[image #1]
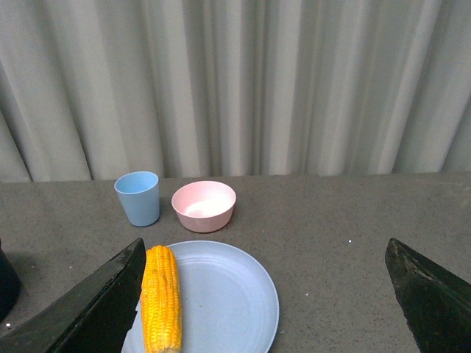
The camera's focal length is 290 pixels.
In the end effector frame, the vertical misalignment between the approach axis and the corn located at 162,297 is 0.23m down.
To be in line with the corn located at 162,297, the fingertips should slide 0.10m to the left.
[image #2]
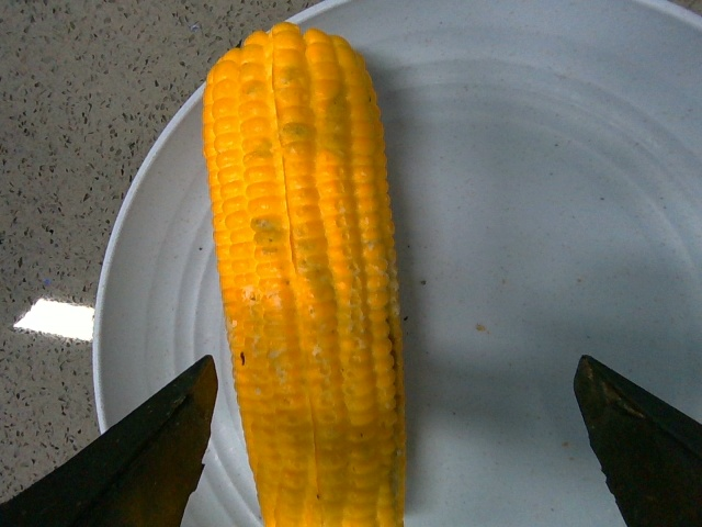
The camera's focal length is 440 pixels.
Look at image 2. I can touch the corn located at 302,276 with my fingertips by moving 0.02m to the left, 0.02m up and 0.01m forward.
